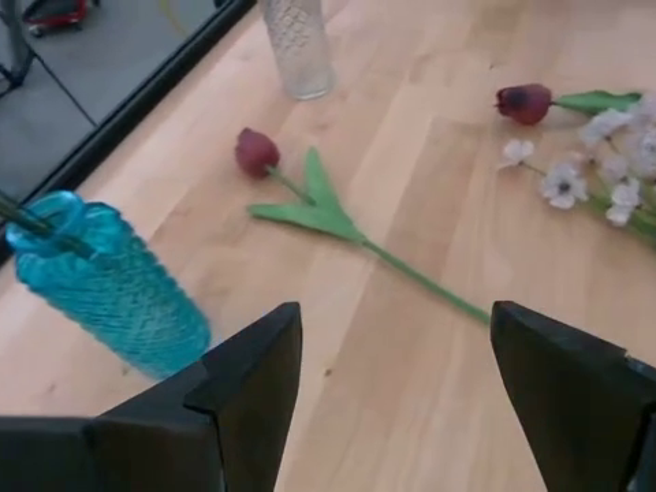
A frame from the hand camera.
### Sorting items by how far they are from the camera, closest first, does the blue vase near (114,291) come after the red tulip near (524,101)?
No

### Towing the red tulip near (524,101) and the blue vase near (114,291) away from the lens together, is the blue vase near (114,291) the trailing one?
Yes

### To slide the stem near (402,267) toward the blue vase near (114,291), which way should I push it, right or left, from the camera's view?
Left

### To pass between the blue vase near (114,291) and the red tulip near (524,101) without going around either, which side of the red tulip near (524,101) should the fingers skim past, left or right?
Left

### If the red tulip near (524,101) and the stem near (402,267) swapped places, would the red tulip near (524,101) end up farther right in the picture?
No

